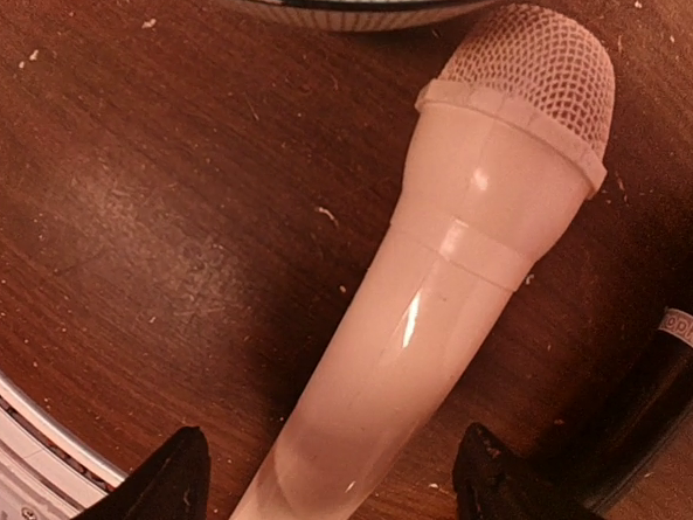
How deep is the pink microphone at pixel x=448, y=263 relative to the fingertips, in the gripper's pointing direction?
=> 1.0 centimetres
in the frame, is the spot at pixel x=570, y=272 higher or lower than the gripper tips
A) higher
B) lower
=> A) higher
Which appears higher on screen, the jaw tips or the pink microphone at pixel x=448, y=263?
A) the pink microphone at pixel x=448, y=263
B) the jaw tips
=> A) the pink microphone at pixel x=448, y=263
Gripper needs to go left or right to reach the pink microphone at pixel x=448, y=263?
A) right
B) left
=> A) right
